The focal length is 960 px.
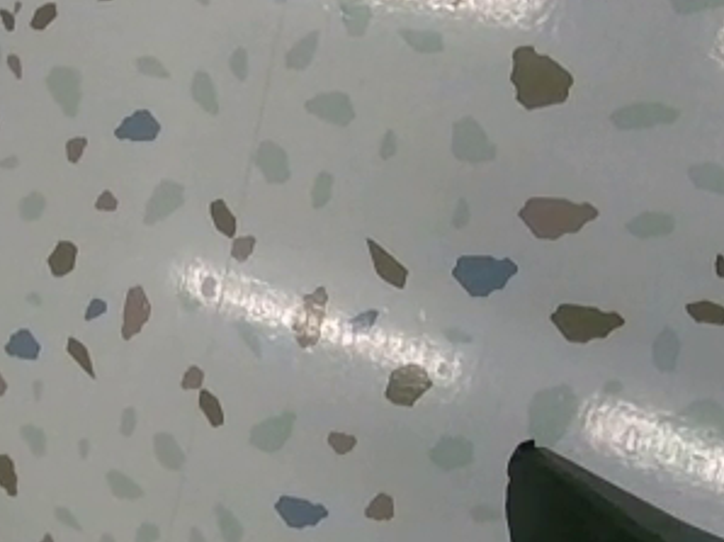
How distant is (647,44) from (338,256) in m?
0.107

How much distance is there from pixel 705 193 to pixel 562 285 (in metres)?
0.044

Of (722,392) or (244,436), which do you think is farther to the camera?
(244,436)

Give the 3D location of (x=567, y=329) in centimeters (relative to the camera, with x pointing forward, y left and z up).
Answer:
(27.9, -5.7, -1.7)

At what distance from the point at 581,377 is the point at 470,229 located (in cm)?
5.3

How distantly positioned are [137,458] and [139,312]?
55mm

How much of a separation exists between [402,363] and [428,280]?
0.027 metres

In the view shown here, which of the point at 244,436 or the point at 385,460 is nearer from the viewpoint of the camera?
the point at 385,460

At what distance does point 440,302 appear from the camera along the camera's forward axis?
0.966 feet

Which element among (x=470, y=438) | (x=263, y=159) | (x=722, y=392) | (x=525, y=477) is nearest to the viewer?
(x=525, y=477)

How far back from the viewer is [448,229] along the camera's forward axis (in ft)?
0.959

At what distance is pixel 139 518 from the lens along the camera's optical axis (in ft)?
1.149

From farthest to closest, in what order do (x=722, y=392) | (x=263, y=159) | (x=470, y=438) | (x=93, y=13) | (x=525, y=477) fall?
(x=93, y=13)
(x=263, y=159)
(x=470, y=438)
(x=722, y=392)
(x=525, y=477)

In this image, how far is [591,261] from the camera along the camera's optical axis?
27.5 centimetres

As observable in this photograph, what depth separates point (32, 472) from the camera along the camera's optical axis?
37.2 cm

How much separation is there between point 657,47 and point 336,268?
111mm

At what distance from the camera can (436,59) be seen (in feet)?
0.954

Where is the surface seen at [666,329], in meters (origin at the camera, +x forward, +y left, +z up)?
(0.268, -0.081, -0.016)

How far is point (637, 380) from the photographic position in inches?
10.71

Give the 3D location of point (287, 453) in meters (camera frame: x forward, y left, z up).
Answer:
(0.320, 0.025, -0.062)

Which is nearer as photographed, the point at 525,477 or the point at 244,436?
the point at 525,477

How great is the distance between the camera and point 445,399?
295 millimetres

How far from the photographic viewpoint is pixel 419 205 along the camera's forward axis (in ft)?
0.970
